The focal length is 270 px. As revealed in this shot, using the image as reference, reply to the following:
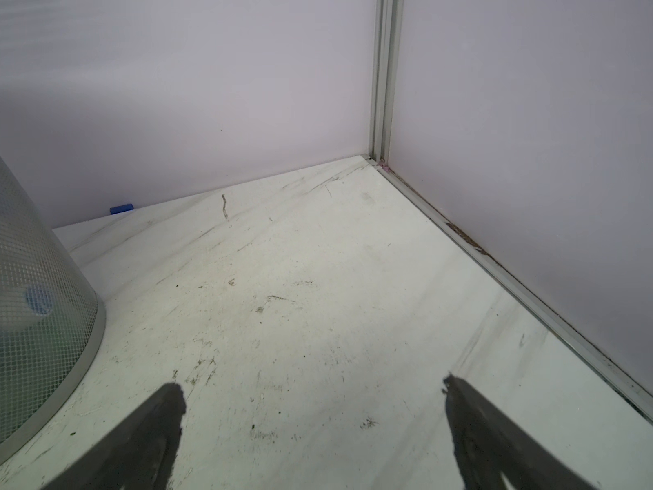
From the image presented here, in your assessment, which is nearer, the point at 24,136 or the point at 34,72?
the point at 34,72

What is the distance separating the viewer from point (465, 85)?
36.9cm

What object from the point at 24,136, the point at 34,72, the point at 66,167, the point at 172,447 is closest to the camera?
the point at 172,447

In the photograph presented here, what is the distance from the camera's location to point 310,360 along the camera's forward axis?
0.260 metres

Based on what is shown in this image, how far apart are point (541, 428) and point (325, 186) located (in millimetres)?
376

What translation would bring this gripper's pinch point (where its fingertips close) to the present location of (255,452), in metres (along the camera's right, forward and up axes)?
(-0.048, 0.115, -0.100)

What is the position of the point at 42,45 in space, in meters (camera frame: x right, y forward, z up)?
(-0.367, 0.324, 0.241)

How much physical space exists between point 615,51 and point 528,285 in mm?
236

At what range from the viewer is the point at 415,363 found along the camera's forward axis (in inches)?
10.10

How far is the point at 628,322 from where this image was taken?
28.0 centimetres

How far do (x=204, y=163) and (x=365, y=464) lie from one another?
18.67 inches

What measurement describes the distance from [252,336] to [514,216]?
0.343 metres

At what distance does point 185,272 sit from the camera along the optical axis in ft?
1.126

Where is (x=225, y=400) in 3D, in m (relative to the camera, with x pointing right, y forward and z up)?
(-0.087, 0.236, -0.125)

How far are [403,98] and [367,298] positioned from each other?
1.187 ft

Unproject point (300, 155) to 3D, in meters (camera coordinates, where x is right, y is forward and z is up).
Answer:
(-0.054, 0.546, 0.170)

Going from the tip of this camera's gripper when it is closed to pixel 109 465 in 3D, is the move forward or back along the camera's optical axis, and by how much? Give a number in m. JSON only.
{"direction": "back", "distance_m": 0.034}

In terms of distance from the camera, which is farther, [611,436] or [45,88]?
[45,88]

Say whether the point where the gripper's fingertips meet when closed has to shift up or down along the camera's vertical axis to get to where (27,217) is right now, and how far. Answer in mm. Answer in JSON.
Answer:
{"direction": "up", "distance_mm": 69}

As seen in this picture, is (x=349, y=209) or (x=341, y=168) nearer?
(x=349, y=209)

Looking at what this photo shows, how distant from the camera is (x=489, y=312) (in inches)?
11.50

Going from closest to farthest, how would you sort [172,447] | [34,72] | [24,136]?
[172,447] → [34,72] → [24,136]

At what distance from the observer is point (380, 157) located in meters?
0.592

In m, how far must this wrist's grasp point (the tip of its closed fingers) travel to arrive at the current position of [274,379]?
0.171

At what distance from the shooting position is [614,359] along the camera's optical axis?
29.7 cm

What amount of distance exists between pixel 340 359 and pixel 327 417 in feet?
0.153

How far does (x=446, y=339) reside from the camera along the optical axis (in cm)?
27.2
